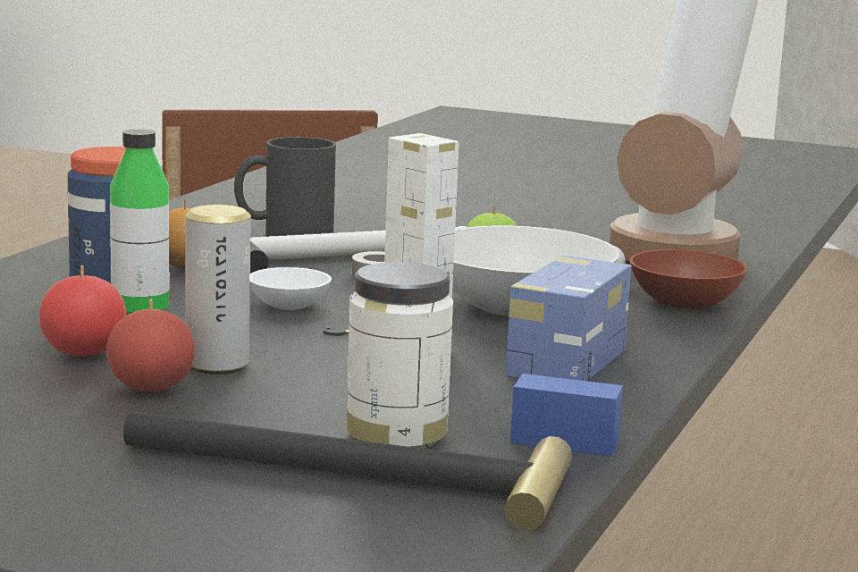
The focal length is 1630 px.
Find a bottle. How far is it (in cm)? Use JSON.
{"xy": [139, 224], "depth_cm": 149.4}
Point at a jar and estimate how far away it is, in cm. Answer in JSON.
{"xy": [399, 354], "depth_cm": 117.0}
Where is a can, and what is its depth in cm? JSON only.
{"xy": [218, 287], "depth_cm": 132.6}
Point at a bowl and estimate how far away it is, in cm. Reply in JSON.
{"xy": [691, 267], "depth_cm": 166.6}
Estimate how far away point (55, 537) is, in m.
1.027
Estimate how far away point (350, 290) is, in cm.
162.0
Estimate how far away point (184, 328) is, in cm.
129.2
